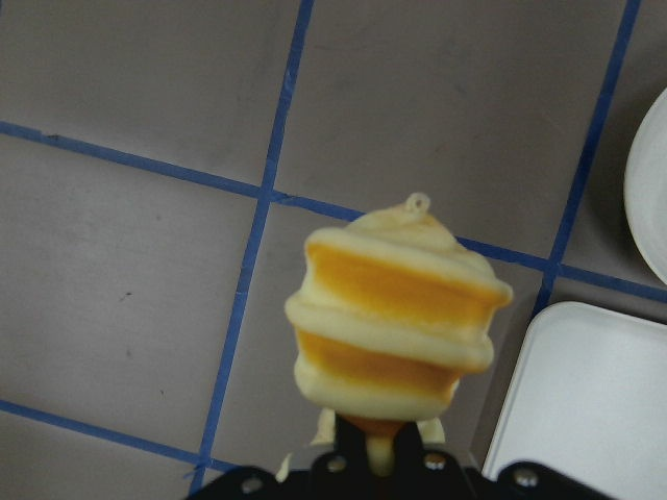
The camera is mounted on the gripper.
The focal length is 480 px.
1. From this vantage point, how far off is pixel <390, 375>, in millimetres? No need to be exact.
About 121 millimetres.
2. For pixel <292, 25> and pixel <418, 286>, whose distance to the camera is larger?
Pixel <292, 25>.
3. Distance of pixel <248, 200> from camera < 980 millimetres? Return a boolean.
True
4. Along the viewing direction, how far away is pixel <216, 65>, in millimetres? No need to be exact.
About 380 millimetres.
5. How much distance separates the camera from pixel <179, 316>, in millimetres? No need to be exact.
About 408 millimetres.
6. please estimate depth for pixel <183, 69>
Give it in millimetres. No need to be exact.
About 381 millimetres.
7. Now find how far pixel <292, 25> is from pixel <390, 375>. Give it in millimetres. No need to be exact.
About 327 millimetres.
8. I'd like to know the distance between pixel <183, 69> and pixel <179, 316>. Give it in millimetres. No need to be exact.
About 200 millimetres.
